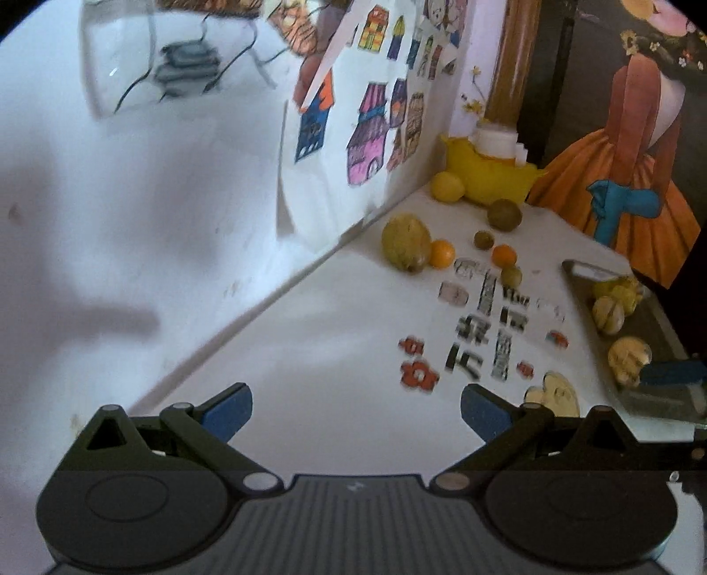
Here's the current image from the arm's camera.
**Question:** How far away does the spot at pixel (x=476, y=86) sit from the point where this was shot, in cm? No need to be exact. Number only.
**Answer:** 54

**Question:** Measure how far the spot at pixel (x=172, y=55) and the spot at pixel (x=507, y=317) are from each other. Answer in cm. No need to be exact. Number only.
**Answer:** 35

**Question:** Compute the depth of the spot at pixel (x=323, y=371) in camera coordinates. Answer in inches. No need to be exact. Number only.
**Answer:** 9

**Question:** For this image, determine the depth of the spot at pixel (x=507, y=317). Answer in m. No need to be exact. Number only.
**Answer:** 0.32

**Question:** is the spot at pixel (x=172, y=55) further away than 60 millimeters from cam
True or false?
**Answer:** True

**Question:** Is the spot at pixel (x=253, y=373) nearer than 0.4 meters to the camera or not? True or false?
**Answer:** True

